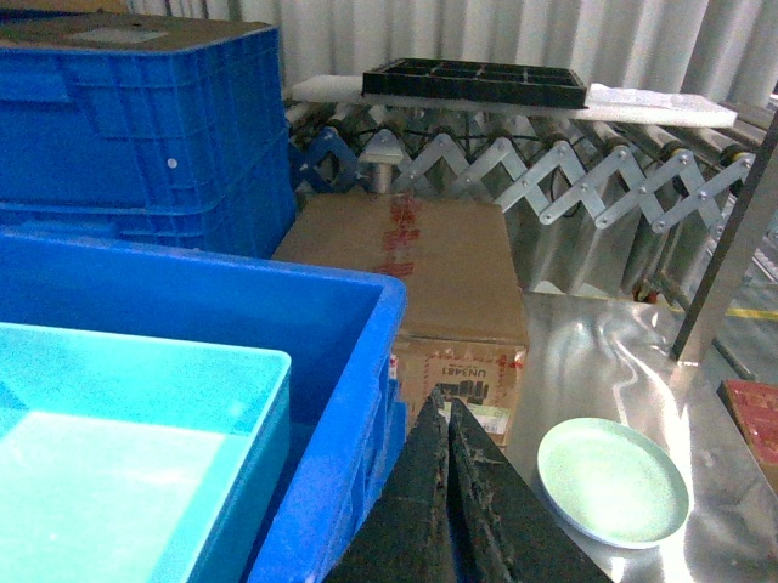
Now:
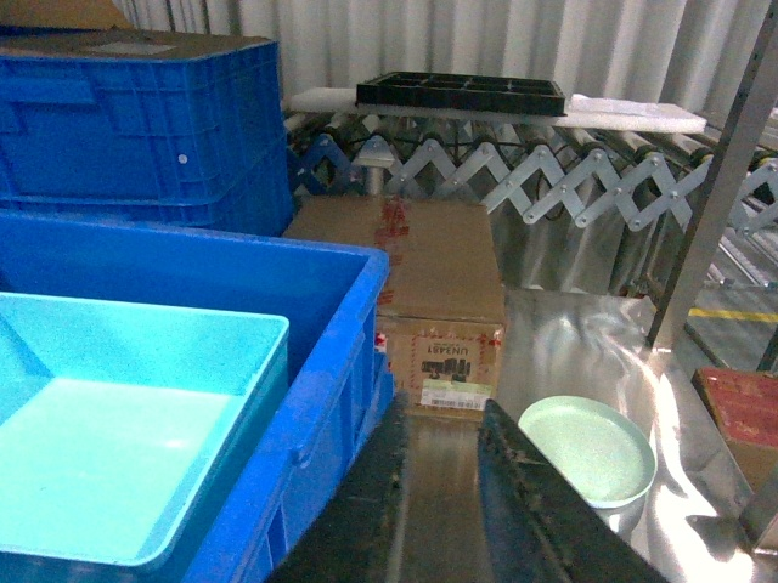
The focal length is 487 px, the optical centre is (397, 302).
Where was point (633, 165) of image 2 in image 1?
[659, 163]
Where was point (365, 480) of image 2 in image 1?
on the gripper
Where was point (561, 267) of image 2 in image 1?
[572, 264]
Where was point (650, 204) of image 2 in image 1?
[676, 205]
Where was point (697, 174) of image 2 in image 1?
[728, 173]
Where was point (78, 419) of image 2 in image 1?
[53, 464]
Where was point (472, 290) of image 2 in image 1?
[490, 305]
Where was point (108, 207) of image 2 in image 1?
[91, 215]
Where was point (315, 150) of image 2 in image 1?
[319, 144]
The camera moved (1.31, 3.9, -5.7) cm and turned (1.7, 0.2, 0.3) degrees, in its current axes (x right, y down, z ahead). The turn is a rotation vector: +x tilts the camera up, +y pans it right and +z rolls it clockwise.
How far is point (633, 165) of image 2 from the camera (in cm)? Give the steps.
Same point in image 1: (659, 163)
Lens distortion: small
With the camera's turn undone = (659, 163) rotated by (-1.7, -0.2, -0.3) degrees = (654, 177)
Parallax in x = 654 - 633 = 21 px
Pixels from centre = 654 - 397 = 257 px
Depth = (focal length * move right - pixels from centre * move ahead) / parallax = (487 * 1.31 - 257 * (-5.7)) / 21 = (637.97 - (-1464.9)) / 21 = 2102.87 / 21 = 100.1 cm
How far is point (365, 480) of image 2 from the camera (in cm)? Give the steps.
Same point in image 1: it moves with the camera, so can't triangulate
Estimated depth ≈ 7.3 cm
